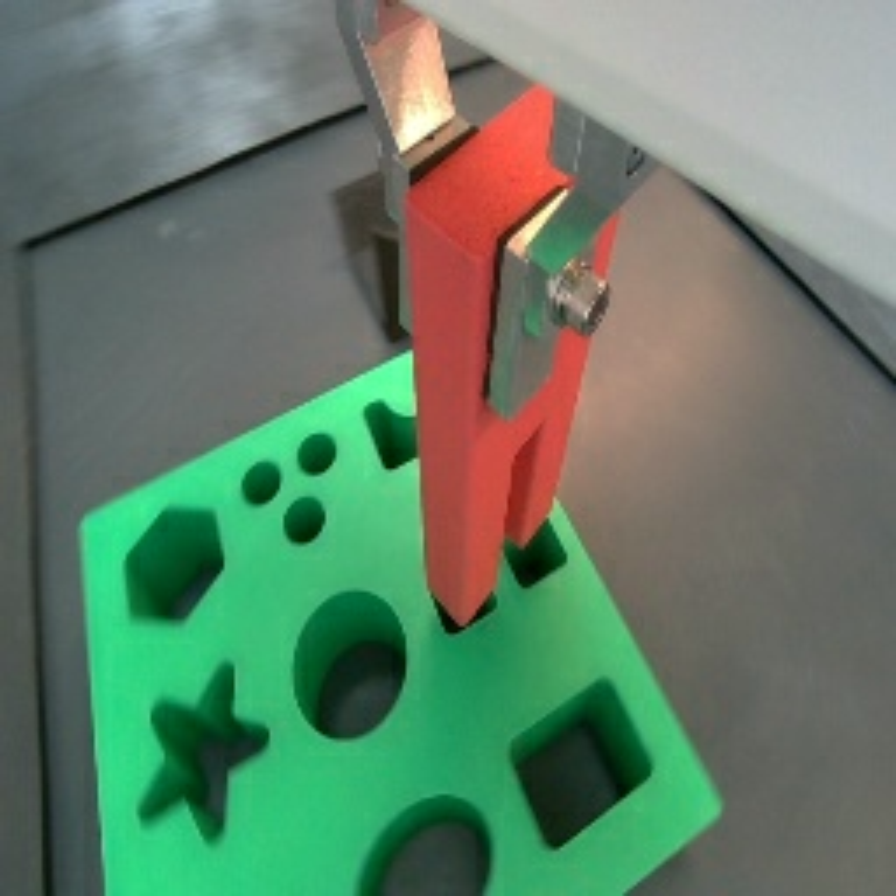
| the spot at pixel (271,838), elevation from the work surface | 48mm. |
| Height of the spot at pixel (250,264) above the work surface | 0mm. |
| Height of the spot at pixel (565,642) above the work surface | 49mm. |
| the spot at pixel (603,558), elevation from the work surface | 0mm. |
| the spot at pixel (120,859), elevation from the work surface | 48mm. |
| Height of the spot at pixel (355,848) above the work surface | 49mm. |
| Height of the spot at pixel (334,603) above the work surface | 43mm. |
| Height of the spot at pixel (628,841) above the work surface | 49mm. |
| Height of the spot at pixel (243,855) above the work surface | 48mm. |
